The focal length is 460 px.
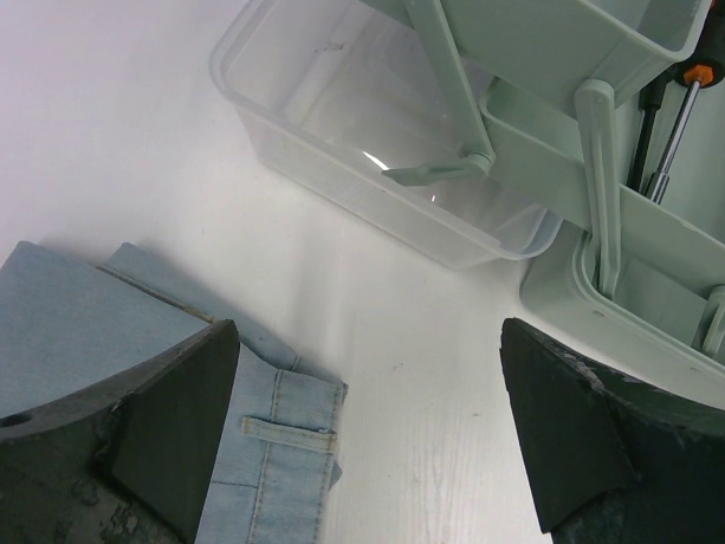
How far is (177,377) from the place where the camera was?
0.10 m

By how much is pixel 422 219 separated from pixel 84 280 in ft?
0.70

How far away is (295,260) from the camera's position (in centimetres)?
34.0

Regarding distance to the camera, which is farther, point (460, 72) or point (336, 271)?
point (336, 271)

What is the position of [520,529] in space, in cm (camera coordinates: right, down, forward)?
(11.2, 18.1, 32.0)

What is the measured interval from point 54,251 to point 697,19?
0.34 m

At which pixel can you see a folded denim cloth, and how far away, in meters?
(133,343), 0.290 meters

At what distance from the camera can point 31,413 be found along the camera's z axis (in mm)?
81

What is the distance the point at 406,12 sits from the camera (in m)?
0.17

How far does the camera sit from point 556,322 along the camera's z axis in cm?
33.4

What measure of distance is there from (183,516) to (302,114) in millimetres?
317

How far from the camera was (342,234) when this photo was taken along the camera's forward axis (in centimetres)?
34.9

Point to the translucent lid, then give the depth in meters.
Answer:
[368,142], 0.369 meters

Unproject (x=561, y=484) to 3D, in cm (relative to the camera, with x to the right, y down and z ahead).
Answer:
(4.4, 4.7, 10.1)

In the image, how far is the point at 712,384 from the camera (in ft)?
0.89

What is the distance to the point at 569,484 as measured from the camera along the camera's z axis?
9.7 cm

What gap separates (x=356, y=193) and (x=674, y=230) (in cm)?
17.9

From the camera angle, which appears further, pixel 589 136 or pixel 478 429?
pixel 478 429

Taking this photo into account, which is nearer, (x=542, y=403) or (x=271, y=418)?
(x=542, y=403)
